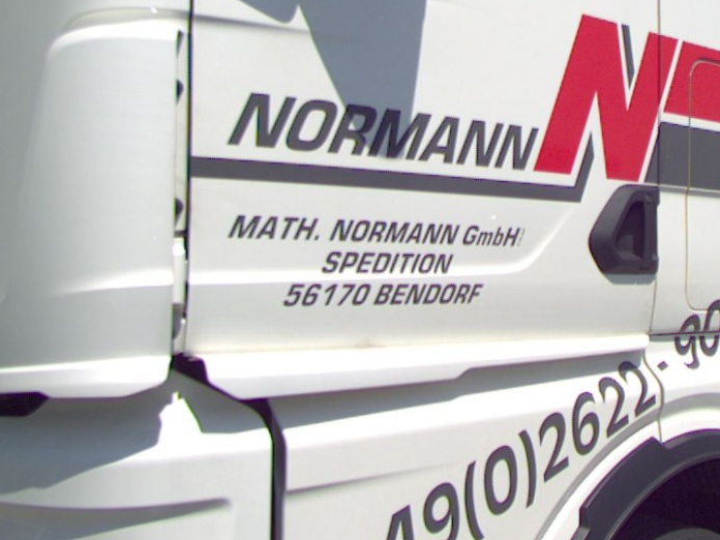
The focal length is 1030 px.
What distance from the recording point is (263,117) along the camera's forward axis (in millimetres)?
1901

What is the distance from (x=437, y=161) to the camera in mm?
1777

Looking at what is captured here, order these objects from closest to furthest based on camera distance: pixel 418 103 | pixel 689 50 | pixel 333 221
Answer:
pixel 418 103
pixel 333 221
pixel 689 50

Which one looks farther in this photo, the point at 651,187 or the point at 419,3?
the point at 651,187

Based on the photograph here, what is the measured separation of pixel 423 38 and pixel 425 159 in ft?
0.63

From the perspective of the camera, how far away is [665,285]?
6.74ft

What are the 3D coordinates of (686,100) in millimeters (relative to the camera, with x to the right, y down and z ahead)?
(667, -333, 2048)

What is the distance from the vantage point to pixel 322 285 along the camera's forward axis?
177cm

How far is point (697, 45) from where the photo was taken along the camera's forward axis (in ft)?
7.48

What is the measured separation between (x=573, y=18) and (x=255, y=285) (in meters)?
0.73

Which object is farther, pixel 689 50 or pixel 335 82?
pixel 689 50

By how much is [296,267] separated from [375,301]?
184 mm

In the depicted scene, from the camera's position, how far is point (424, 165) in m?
1.78

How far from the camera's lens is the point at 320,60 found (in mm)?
1768

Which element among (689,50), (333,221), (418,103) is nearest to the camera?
(418,103)

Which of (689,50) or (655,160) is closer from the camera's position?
(655,160)

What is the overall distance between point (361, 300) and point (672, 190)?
66cm

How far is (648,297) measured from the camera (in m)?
2.10

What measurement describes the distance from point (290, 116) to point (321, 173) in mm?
147

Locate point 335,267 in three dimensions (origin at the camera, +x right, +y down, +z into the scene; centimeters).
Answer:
(-5, 0, 199)

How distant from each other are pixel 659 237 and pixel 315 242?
677 millimetres

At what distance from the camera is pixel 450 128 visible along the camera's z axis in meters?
2.02

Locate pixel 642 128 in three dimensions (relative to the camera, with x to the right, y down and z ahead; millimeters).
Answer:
(551, -264, 1956)
